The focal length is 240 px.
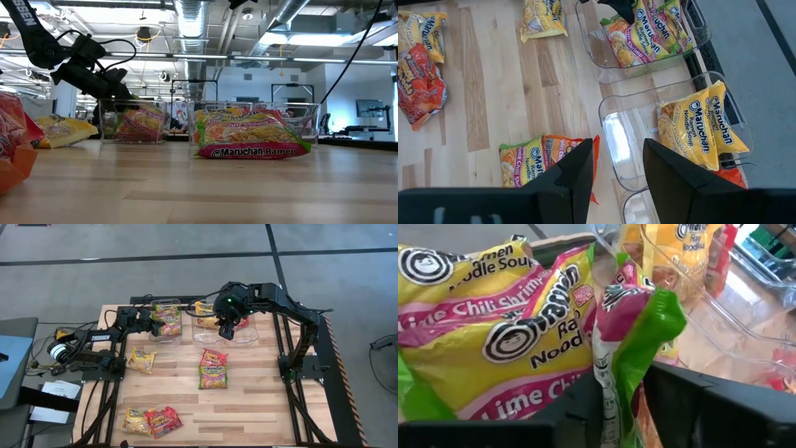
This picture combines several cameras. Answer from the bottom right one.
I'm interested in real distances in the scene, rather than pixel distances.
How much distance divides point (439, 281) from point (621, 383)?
108 mm

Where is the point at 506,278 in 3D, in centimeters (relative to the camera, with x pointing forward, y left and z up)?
(15.7, 5.9, 3.8)

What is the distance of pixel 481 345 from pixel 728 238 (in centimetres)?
37.8

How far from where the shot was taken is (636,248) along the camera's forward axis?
26.9 cm

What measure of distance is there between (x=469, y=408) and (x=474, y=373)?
16 mm

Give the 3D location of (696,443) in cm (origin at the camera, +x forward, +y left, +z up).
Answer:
(6.0, -2.5, -2.7)

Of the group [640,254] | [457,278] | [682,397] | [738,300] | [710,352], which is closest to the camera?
[682,397]

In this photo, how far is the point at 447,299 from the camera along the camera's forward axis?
0.422 ft

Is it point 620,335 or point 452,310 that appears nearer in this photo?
point 620,335

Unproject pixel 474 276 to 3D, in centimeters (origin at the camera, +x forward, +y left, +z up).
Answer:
(14.1, 7.2, 3.5)

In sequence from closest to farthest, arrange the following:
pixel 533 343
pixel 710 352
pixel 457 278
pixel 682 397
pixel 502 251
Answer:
pixel 682 397 < pixel 533 343 < pixel 457 278 < pixel 502 251 < pixel 710 352

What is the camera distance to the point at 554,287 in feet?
0.414

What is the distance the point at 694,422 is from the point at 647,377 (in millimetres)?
37

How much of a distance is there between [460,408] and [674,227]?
0.830 feet

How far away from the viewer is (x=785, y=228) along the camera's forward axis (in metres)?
1.534

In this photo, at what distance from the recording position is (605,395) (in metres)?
0.087

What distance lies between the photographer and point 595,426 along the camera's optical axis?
0.073 metres

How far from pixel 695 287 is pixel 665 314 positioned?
0.955 ft

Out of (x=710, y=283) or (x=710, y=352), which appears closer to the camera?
(x=710, y=352)

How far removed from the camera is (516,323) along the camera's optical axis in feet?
0.343

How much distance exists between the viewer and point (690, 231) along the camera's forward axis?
0.268m

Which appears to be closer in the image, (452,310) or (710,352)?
(452,310)

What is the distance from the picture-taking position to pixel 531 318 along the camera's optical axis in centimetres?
10.9
